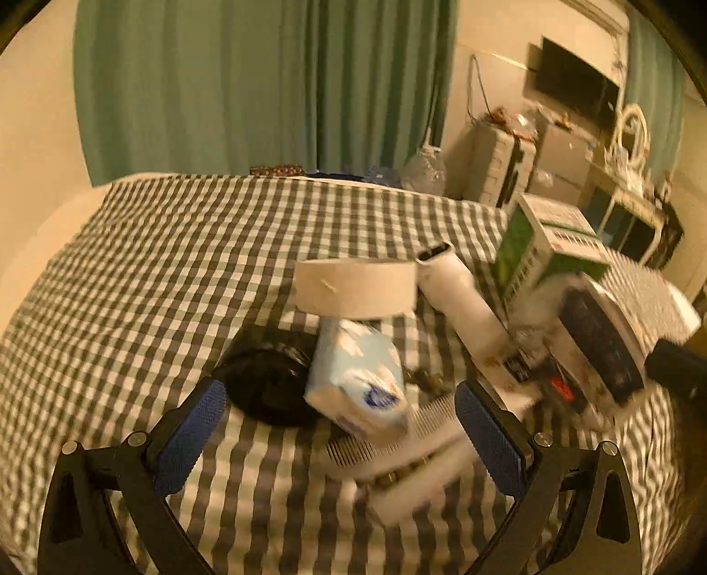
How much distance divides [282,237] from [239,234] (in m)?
0.045

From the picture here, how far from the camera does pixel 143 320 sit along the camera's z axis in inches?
7.23

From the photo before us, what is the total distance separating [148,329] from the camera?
179 millimetres

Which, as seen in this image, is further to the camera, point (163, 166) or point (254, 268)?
point (163, 166)

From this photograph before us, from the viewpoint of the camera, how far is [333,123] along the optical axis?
1.650 metres

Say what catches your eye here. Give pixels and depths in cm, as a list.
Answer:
- checked cloth (168, 271): 22.6 cm
- white tube (459, 298): 19.6 cm
- tape roll (355, 287): 14.7 cm
- green box (546, 253): 16.6 cm
- blue-and-white tissue pack (355, 375): 11.0 cm
- white comb (402, 450): 14.1 cm

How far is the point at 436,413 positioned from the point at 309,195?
0.266 meters

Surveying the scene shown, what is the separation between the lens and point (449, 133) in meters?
1.539

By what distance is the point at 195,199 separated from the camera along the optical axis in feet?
0.979

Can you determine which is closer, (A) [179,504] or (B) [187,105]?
(A) [179,504]

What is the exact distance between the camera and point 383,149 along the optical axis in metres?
1.743

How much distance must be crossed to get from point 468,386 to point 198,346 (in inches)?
6.85

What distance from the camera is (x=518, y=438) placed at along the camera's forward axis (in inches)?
2.52

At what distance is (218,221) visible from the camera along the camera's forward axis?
0.903 feet

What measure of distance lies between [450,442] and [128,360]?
0.233m

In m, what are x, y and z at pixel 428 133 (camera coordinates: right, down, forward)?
(0.501, -1.011, 1.592)

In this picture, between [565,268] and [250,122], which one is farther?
[250,122]

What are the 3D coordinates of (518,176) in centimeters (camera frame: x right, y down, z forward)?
(91.0, -61.5, 125.8)
